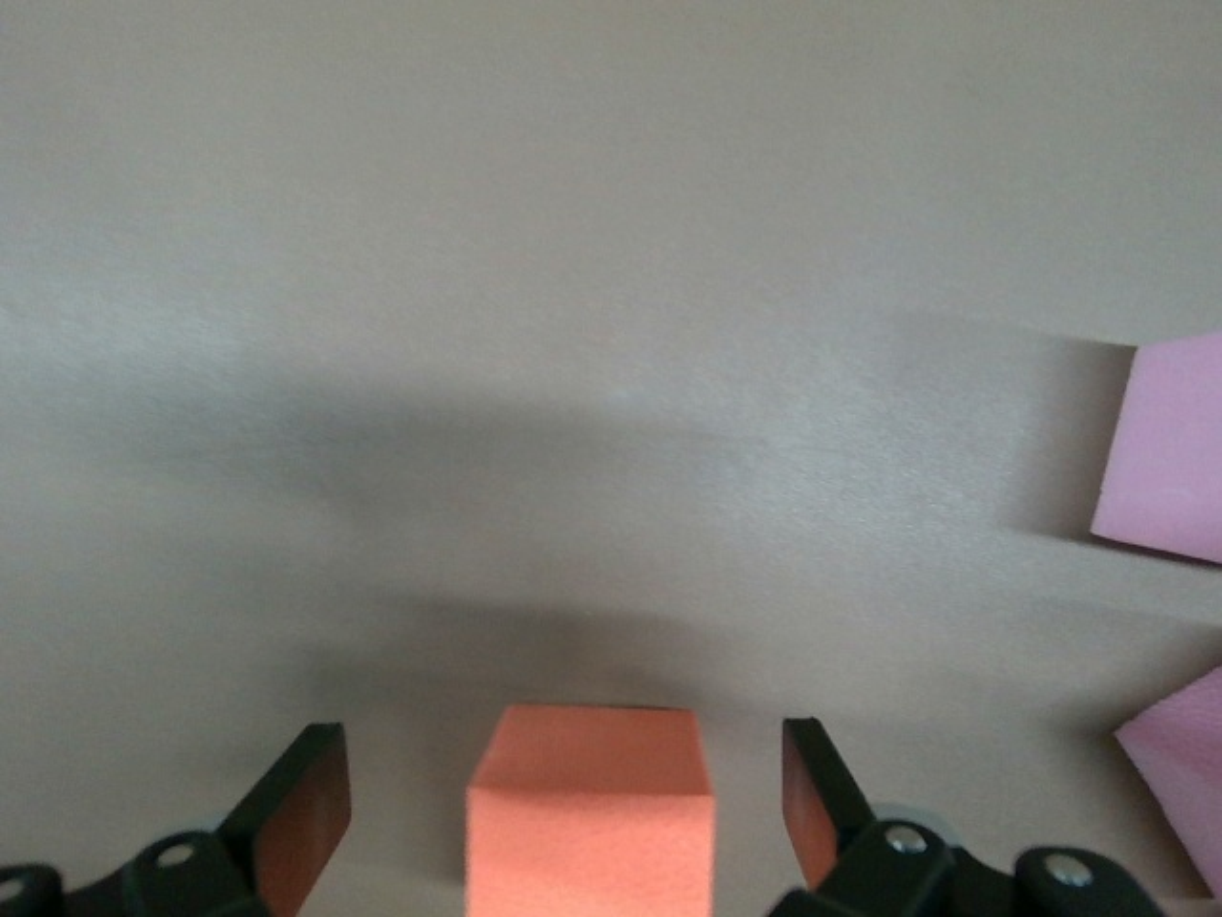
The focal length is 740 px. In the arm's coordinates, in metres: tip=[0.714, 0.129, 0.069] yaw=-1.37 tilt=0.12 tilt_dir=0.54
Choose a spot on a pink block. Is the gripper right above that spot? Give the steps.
Pink block: at (1173, 744)
Going straight down, the gripper lands at: (589, 648)
Error right in the image ≈ 0.172 m
Error up in the image ≈ -0.026 m
Image right, in the arm's axes = (cos(yaw), sin(yaw)) = (cos(-1.37), sin(-1.37)) = (0.199, -0.980)
Image up, in the arm's axes = (-sin(yaw), cos(yaw)) = (0.980, 0.199)
Move = error right × image right + error up × image up = 0.172 × (0.199, -0.980) + (-0.026) × (0.980, 0.199) = (0.009, -0.174) m
Target = tip + move = (0.714, 0.129) + (0.009, -0.174) = (0.723, -0.045) m
Distance to move = √(0.009² + (-0.174)²) = 0.174 m
Lined up (within 0.02 m)? 0.174 ≥ 0.02, so no
